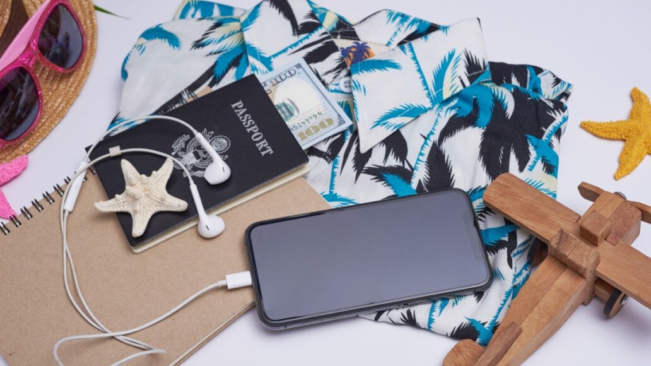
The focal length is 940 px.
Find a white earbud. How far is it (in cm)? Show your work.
Pixel: (205, 219)
Opposite edges: (190, 184), (216, 236)
Span in pixels = √((216 − 190)² + (236 − 184)²) = 58 px
True span ≈ 3.6 cm
Depth = focal length × true span ÷ span in pixels = 940 × 3.6 ÷ 58 = 58.3 cm
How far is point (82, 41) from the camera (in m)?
0.686
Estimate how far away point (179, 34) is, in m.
0.680
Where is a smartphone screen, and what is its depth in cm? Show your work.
Pixel: (366, 258)
Opposite edges: (253, 276), (480, 238)
Span in pixels = √((480 − 253)² + (276 − 238)²) = 230 px
True span ≈ 14.0 cm
Depth = focal length × true span ÷ span in pixels = 940 × 14.0 ÷ 230 = 57.2 cm
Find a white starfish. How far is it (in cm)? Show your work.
Pixel: (143, 196)
Opposite edges: (102, 211), (166, 185)
Span in pixels = √((166 − 102)² + (211 − 185)²) = 69 px
True span ≈ 4.3 cm
Depth = focal length × true span ÷ span in pixels = 940 × 4.3 ÷ 69 = 58.6 cm
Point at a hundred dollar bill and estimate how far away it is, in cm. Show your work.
Pixel: (304, 103)
Opposite edges: (275, 70), (332, 135)
Span in pixels = √((332 − 275)² + (135 − 70)²) = 86 px
True span ≈ 5.9 cm
Depth = focal length × true span ÷ span in pixels = 940 × 5.9 ÷ 86 = 64.5 cm
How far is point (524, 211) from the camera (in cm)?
57.0
